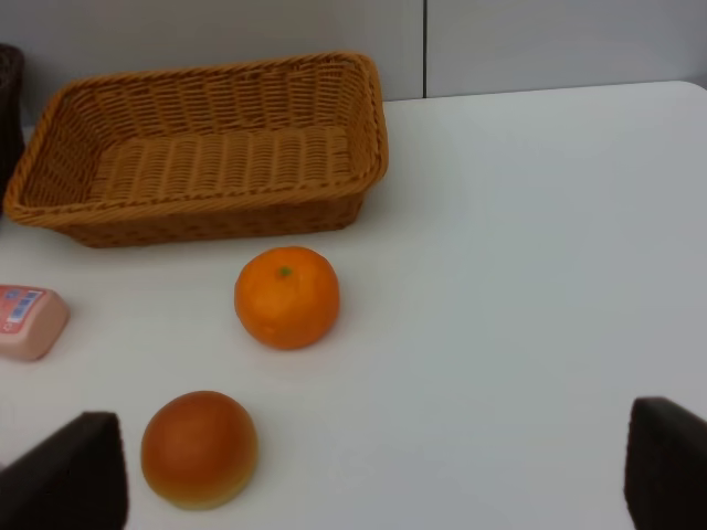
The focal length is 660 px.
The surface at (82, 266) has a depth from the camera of 21 inches.
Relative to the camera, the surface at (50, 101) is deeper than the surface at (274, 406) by 6 inches.
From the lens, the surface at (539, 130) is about 24 inches away.
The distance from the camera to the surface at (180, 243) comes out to 22 inches.
